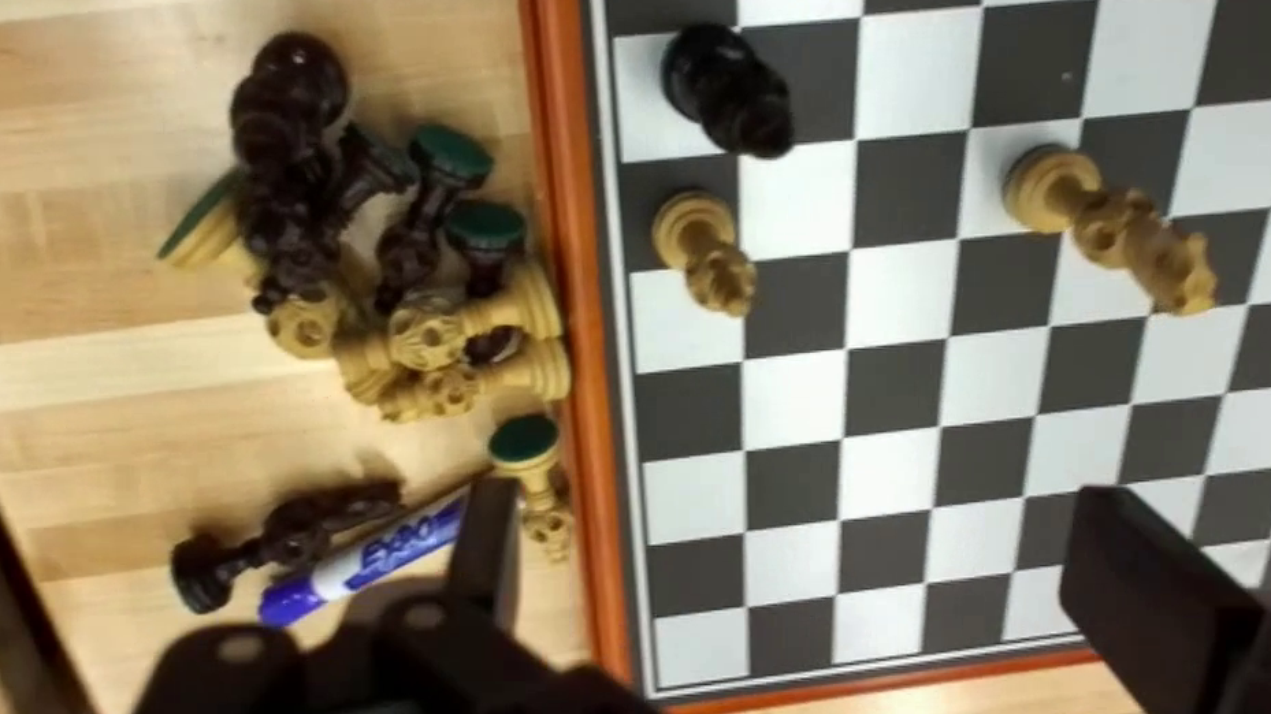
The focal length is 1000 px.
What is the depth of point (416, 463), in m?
0.394
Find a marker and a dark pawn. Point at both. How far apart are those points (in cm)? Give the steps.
Marker: at (427, 528), depth ≈ 38.8 cm
Dark pawn: at (725, 88), depth ≈ 26.8 cm
Difference across the image ≈ 16.7 cm
Depth difference = 38.8 - 26.8 = 12.0 cm
Straight-line distance = √(difference across the image² + depth difference²) = √(16.7² + 12.0²) = 20.6 cm
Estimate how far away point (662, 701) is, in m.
0.445
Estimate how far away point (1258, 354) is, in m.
0.398
